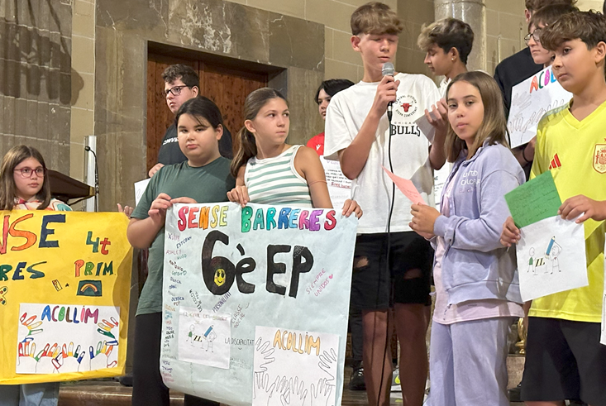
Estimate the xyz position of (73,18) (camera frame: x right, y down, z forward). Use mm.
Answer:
(-1748, -1408, 7140)

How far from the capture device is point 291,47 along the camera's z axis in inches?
331

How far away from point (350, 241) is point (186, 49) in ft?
16.0

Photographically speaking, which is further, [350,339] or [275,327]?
[350,339]

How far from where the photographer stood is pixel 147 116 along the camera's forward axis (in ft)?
25.0

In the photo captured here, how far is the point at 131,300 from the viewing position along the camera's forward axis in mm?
6781

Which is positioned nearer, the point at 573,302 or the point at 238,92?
the point at 573,302

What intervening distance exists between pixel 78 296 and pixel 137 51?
11.7 feet

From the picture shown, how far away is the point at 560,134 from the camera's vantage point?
2949 millimetres

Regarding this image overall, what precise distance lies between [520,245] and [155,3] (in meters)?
5.33

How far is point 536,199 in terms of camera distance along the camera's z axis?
279cm

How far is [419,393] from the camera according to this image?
138 inches

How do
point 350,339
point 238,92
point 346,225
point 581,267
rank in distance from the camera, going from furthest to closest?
point 238,92 > point 350,339 > point 346,225 > point 581,267

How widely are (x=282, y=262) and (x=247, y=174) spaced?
0.44m

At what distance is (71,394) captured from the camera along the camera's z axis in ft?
17.2

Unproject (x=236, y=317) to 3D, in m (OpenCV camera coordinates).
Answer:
(-0.26, 0.44, 3.57)

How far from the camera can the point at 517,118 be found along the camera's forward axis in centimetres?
347

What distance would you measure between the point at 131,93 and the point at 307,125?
177 cm

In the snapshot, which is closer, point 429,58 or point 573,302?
point 573,302

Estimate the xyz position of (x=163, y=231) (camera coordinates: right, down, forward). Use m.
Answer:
(-0.60, 0.12, 3.96)

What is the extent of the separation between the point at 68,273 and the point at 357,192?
1.54 m

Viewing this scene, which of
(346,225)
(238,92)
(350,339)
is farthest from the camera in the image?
(238,92)

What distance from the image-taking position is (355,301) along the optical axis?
354cm
